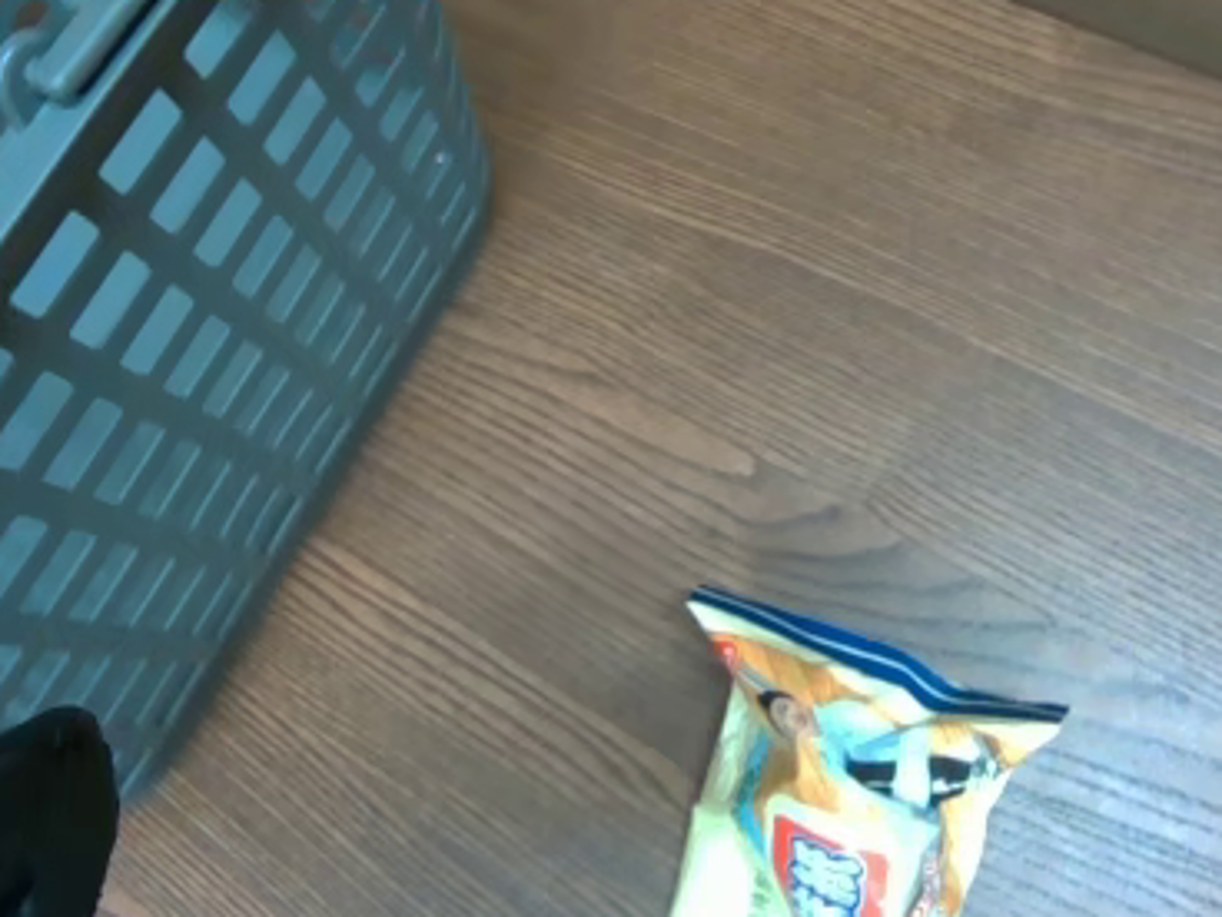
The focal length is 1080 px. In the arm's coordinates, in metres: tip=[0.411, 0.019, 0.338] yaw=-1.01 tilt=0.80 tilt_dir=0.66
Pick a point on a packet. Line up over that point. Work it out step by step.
Packet: pixel (865, 752)
Spot straight below the gripper: (744, 773)
Error right in the picture ≈ 0.042 m
Error up in the picture ≈ 0.007 m
Picture right, in the arm's axes = (cos(yaw), sin(yaw)) = (cos(-1.01), sin(-1.01)) = (0.532, -0.847)
Picture up, in the arm's axes = (-sin(yaw), cos(yaw)) = (0.847, 0.532)
Move = error right × picture right + error up × picture up = 0.042 × (0.532, -0.847) + 0.007 × (0.847, 0.532) = (0.028, -0.032) m
New position = tip + move = (0.411, 0.019) + (0.028, -0.032) = (0.439, -0.013) m
Length of the move = √(0.028² + (-0.032)²) = 0.043 m
Lined up before the move (within 0.02 m)? 0.043 ≥ 0.02, so no
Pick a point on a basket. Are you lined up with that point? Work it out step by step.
Basket: pixel (38, 151)
Spot straight below the gripper: (744, 773)
Error right in the picture ≈ -0.135 m
Error up in the picture ≈ 0.119 m
Picture right, in the arm's axes = (cos(yaw), sin(yaw)) = (cos(-1.01), sin(-1.01)) = (0.532, -0.847)
Picture up, in the arm's axes = (-sin(yaw), cos(yaw)) = (0.847, 0.532)
Move = error right × picture right + error up × picture up = -0.135 × (0.532, -0.847) + 0.119 × (0.847, 0.532) = (0.029, 0.178) m
New position = tip + move = (0.411, 0.019) + (0.029, 0.178) = (0.440, 0.197) m
Length of the move = √(0.029² + 0.178²) = 0.180 m
Lined up (within 0.02 m)? 0.180 ≥ 0.02, so no
